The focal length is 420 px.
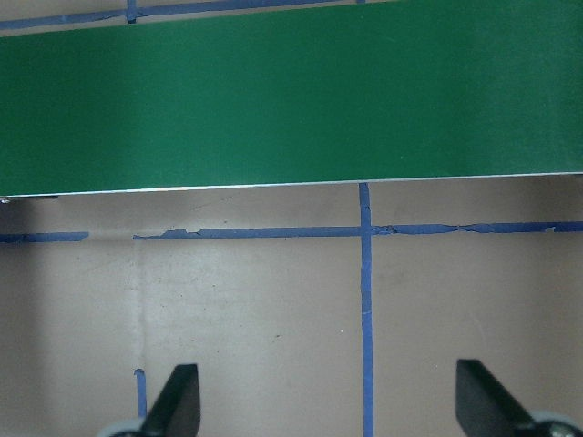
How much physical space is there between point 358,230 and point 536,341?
0.207 meters

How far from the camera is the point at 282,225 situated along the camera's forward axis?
1.455 ft

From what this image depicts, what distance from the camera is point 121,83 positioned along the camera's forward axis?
0.383m

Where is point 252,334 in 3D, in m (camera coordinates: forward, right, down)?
(0.452, -0.043, 0.124)

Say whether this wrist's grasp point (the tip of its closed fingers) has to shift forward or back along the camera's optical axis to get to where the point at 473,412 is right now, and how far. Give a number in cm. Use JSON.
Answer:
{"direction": "back", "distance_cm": 2.9}

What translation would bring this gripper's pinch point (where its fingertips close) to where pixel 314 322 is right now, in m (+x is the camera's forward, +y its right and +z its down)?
(0.284, 0.011, 0.052)

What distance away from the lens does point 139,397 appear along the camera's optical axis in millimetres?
469

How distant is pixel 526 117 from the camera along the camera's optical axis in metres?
0.345

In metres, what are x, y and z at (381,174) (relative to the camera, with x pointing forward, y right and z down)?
(0.357, 0.074, -0.037)

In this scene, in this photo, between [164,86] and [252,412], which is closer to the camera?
[164,86]

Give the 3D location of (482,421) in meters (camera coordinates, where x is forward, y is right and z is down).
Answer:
(0.124, 0.056, 0.060)

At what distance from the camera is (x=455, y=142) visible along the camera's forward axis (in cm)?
35.1

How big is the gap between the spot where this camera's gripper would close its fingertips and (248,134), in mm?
253

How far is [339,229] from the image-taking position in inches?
17.21

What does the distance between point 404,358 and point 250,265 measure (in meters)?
0.187

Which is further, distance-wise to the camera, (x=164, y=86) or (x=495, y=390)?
(x=164, y=86)

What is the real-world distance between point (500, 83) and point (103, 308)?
0.452 metres

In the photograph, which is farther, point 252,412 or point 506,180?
point 252,412

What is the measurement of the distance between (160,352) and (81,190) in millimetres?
196

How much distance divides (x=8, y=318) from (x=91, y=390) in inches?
5.01

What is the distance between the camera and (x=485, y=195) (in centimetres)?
42.0

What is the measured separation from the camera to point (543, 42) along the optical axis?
343 millimetres

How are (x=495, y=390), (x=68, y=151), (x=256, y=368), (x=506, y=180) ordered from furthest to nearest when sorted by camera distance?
1. (x=256, y=368)
2. (x=506, y=180)
3. (x=68, y=151)
4. (x=495, y=390)

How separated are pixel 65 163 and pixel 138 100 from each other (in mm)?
90

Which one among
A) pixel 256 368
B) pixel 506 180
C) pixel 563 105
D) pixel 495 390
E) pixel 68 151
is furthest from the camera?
pixel 256 368

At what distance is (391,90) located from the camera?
1.171 feet

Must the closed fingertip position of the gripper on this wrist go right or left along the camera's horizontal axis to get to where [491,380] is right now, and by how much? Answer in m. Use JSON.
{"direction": "right", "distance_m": 0.048}
